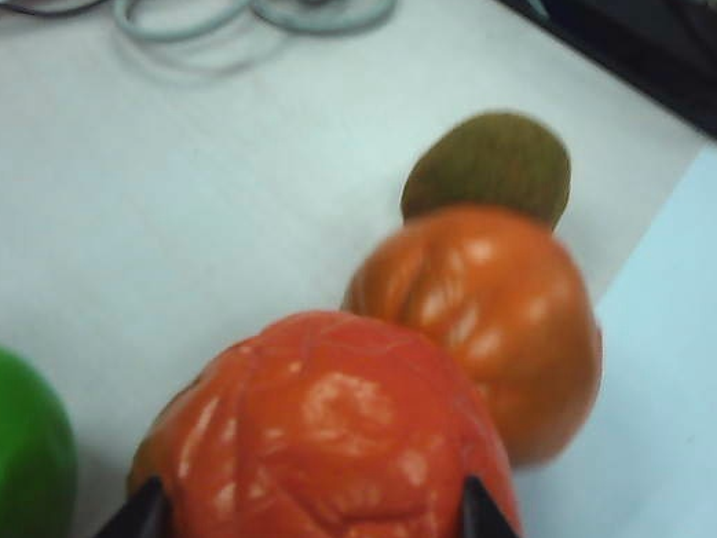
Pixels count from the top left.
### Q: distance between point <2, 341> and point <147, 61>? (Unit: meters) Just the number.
0.164

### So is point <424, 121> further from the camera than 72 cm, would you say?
No.

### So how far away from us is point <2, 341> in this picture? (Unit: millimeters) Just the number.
225

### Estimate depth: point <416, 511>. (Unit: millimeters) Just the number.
92

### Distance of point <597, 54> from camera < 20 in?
Yes.

